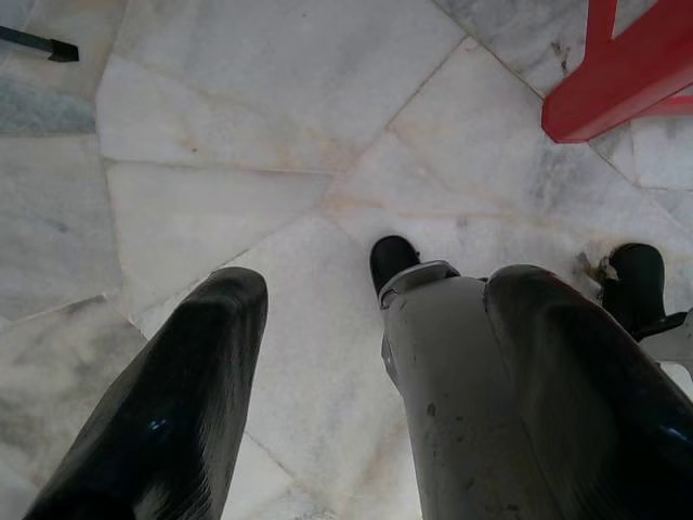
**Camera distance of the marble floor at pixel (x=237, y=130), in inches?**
24.6 in

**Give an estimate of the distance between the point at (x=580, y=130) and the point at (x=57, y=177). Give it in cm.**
73.5 cm

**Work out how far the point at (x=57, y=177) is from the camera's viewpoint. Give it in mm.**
646 mm

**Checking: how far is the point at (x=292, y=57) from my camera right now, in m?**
0.614 m

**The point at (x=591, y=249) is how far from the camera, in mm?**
611 mm

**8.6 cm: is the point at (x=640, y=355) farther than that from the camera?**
Nope

